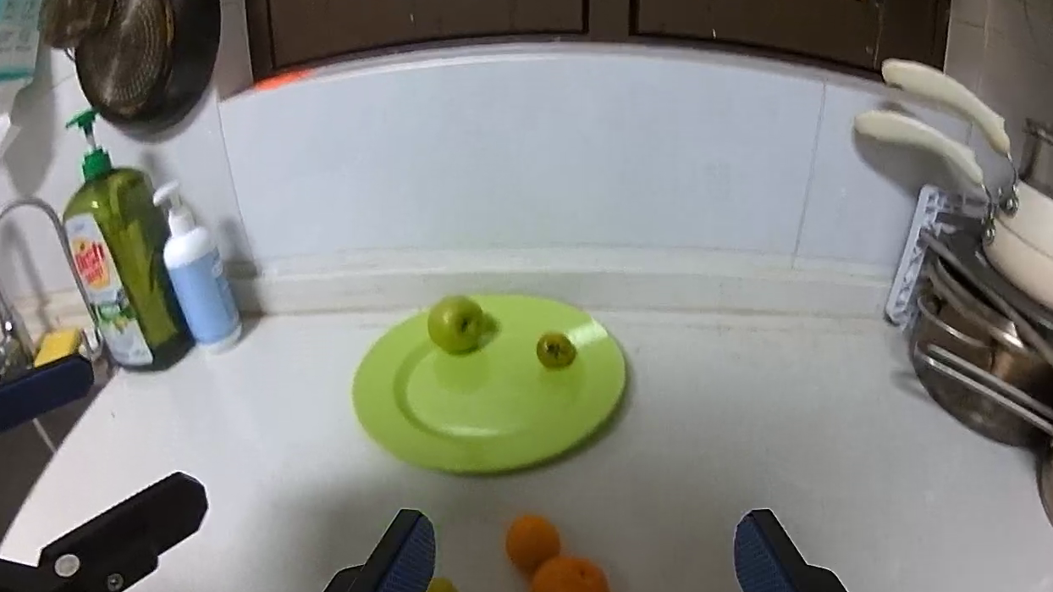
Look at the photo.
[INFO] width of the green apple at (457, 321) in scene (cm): 5.1
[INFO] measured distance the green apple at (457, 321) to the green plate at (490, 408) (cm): 8.5
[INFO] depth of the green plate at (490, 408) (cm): 40.3
